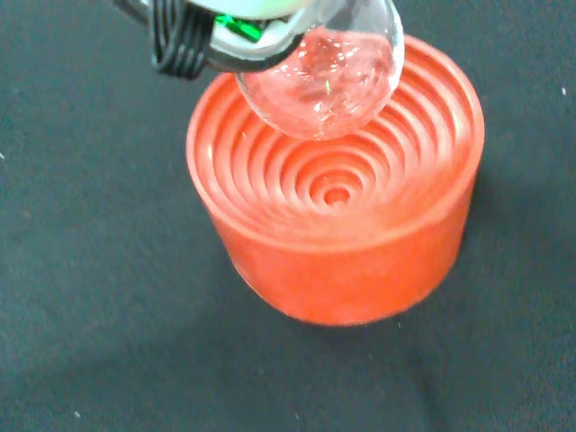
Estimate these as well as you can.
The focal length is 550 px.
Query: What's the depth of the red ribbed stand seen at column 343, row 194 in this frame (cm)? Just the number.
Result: 19.5
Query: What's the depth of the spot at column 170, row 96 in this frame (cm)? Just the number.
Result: 27.0
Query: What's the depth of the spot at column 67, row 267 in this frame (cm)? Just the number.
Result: 22.2
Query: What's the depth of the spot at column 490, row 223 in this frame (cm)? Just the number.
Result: 20.6
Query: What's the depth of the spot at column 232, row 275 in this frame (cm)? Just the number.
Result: 20.9
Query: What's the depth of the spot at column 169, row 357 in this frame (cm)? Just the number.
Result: 19.4
